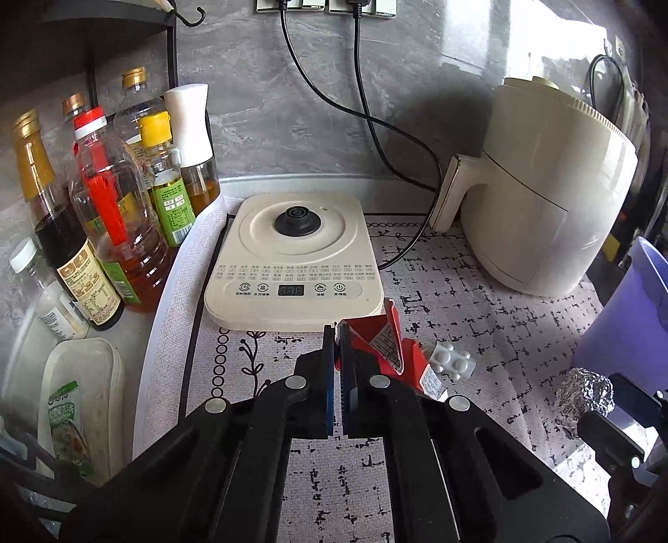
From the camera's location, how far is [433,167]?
0.376 m

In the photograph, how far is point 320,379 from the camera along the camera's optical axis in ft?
0.281

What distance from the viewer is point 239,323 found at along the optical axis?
0.208 m

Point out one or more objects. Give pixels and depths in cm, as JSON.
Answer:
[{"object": "grey patterned mat", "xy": [480, 326], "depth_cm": 24.3}]

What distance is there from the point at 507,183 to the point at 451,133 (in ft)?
0.509

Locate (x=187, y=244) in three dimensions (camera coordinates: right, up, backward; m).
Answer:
(-0.168, 0.027, -0.261)

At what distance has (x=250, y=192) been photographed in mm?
365

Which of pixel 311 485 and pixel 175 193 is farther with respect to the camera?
pixel 175 193

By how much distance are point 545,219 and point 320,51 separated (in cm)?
33.8

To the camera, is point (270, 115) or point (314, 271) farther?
point (270, 115)

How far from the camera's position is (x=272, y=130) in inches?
12.52

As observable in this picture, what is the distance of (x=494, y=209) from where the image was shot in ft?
0.878

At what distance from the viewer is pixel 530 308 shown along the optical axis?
26.3 centimetres

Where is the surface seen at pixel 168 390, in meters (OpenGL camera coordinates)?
(-0.142, -0.106, -0.170)

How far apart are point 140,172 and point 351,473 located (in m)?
0.313

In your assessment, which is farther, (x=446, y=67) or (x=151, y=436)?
(x=446, y=67)

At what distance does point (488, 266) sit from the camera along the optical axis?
29.1 cm

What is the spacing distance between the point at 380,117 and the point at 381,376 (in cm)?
35.0
